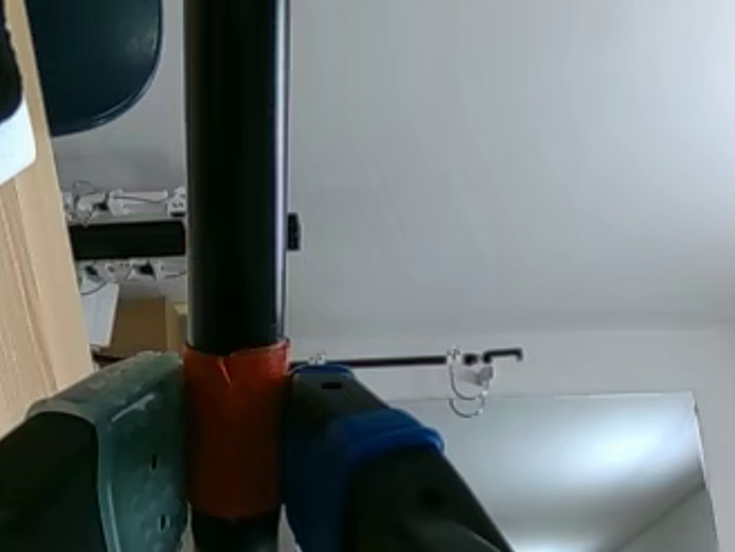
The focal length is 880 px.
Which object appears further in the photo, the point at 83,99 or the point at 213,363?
the point at 83,99

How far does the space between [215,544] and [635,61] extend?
5.704 feet

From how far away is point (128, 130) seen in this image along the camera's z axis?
187.6 centimetres

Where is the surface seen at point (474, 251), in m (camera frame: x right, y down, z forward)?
(0.271, -0.057, 2.284)

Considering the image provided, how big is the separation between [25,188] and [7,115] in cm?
24.3

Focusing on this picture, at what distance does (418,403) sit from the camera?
2608 millimetres

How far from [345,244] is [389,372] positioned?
0.566 meters

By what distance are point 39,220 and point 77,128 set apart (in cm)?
7.8

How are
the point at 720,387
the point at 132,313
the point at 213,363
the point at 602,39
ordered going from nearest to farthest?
1. the point at 213,363
2. the point at 602,39
3. the point at 132,313
4. the point at 720,387

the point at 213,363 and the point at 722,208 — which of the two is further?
the point at 722,208

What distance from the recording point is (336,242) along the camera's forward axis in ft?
7.352

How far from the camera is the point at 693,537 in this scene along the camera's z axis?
238.7 cm

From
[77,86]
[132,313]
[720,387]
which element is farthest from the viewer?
[720,387]

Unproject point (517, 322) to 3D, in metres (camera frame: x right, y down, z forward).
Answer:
(0.439, 0.145, 2.625)

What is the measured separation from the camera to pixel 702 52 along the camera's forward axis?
170.8 cm

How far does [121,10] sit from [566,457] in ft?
7.033

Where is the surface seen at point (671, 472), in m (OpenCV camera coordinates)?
(0.858, 0.560, 2.476)

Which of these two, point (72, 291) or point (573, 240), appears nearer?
point (72, 291)

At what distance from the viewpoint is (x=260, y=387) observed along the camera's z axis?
0.119 metres

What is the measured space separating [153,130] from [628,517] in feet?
5.365

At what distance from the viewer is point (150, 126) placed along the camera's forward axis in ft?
6.137

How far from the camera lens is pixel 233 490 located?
119 mm

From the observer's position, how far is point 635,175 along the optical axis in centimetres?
202.3
